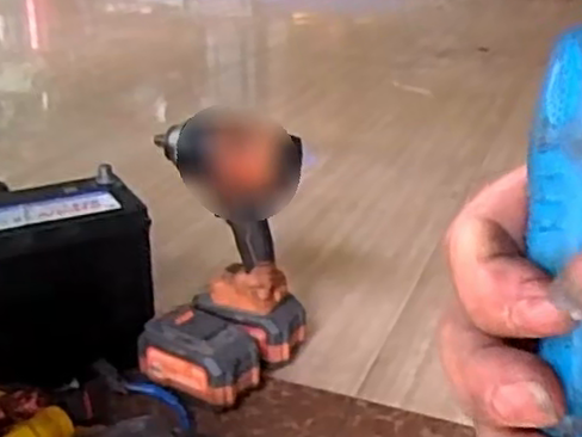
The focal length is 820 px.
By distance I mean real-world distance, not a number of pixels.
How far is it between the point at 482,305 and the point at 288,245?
1.086 metres

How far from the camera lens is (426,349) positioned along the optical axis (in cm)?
102.7

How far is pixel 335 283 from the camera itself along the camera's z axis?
1.190 m

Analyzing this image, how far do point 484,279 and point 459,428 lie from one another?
732 mm

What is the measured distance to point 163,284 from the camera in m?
1.192

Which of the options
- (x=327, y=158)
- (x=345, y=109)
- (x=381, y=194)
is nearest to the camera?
(x=381, y=194)

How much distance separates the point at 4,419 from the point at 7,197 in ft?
1.004

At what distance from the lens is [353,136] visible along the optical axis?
1.808 meters

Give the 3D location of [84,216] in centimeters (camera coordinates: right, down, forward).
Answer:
(-22.4, -0.2, 88.5)

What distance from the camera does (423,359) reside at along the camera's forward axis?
1.010 meters

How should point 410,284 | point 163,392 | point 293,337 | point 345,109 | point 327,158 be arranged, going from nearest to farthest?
1. point 163,392
2. point 293,337
3. point 410,284
4. point 327,158
5. point 345,109

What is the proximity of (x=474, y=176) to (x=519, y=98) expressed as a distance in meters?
0.654

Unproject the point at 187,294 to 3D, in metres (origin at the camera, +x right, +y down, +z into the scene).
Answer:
(-0.150, 0.110, 1.190)

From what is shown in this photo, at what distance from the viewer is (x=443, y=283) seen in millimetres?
1204

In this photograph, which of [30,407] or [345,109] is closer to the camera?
[30,407]

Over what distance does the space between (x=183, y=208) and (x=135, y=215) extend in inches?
16.05

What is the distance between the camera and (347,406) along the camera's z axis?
0.918 metres

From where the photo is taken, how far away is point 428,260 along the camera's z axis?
4.002ft

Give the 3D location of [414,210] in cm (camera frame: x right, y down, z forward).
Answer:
(21.2, -1.3, 142.6)

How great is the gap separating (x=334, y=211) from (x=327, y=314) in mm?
332

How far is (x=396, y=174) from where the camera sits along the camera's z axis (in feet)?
5.261

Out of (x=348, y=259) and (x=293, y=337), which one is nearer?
(x=293, y=337)

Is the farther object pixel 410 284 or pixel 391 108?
pixel 391 108
